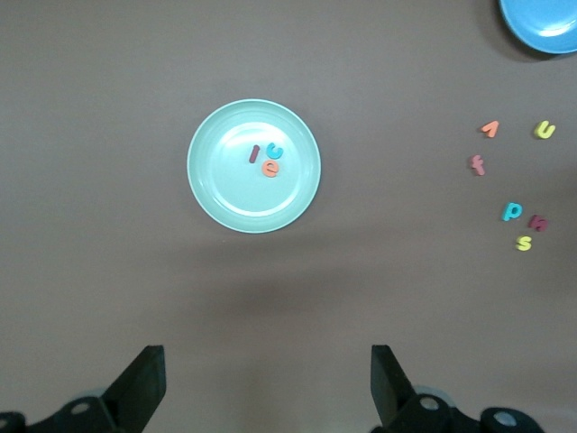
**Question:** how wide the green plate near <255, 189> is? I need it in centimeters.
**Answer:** Maybe 20cm.

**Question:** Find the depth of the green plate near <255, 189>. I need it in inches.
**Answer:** The camera is 21in from the green plate near <255, 189>.

